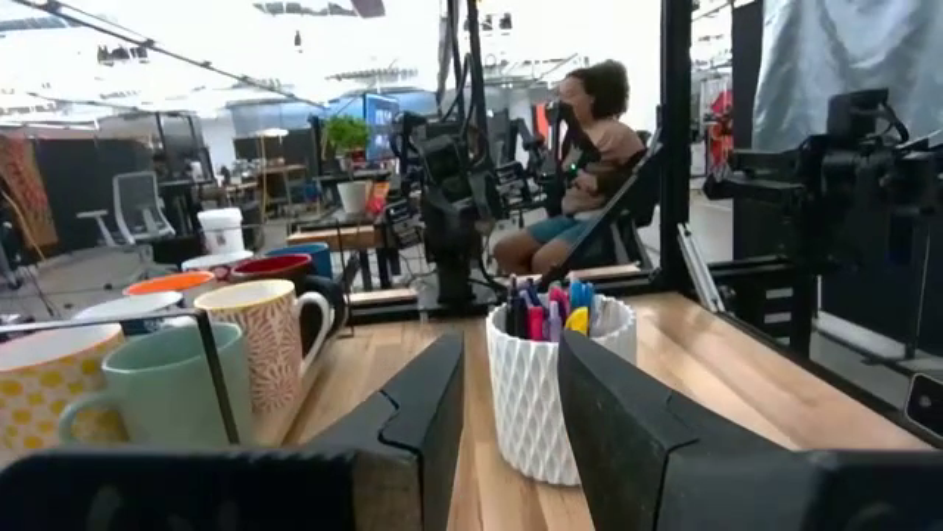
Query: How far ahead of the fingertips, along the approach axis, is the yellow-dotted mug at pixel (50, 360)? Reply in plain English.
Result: The remaining forward travel before the fingers are even with the yellow-dotted mug at pixel (50, 360) is 17.2 centimeters.
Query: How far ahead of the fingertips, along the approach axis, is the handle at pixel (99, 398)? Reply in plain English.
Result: The remaining forward travel before the fingers are even with the handle at pixel (99, 398) is 16.2 centimeters.
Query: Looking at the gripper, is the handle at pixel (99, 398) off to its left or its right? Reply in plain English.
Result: From the hand's current position, the handle at pixel (99, 398) is to the left.
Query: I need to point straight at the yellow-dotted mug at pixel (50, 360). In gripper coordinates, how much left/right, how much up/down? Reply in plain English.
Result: To line the gripper up with the yellow-dotted mug at pixel (50, 360) in its own frame, it should move 28.7 centimeters left and 10.5 centimeters down.
